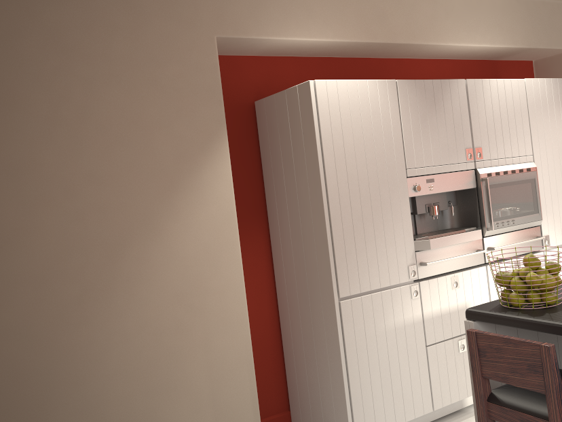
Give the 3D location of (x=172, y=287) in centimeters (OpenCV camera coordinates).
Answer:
(-60, 42, 335)

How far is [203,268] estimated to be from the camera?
3437mm

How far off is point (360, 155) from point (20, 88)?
1880mm

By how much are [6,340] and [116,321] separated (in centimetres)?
52

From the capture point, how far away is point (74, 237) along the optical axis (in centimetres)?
310

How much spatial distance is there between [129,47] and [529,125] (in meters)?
2.90

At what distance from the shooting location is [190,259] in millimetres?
3401

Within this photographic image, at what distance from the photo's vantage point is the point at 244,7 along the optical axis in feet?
11.8

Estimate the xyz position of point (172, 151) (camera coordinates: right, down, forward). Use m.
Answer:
(-0.60, -0.33, 3.36)

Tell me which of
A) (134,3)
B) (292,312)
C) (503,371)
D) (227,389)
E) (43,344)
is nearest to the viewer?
(503,371)

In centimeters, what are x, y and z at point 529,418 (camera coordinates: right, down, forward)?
(91, 76, 220)

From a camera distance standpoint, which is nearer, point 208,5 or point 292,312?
point 208,5

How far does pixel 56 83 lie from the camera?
3074 mm

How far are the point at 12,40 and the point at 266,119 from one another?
158 cm

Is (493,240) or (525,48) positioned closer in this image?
(493,240)

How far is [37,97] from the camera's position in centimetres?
303

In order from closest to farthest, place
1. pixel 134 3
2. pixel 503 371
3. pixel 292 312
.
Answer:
pixel 503 371 → pixel 134 3 → pixel 292 312

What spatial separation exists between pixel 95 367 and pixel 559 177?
11.7ft

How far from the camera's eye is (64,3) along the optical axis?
10.2 ft

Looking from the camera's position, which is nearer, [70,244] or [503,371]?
[503,371]

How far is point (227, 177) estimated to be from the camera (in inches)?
139

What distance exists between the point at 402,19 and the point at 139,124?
2070mm

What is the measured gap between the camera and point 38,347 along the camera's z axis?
9.89 ft
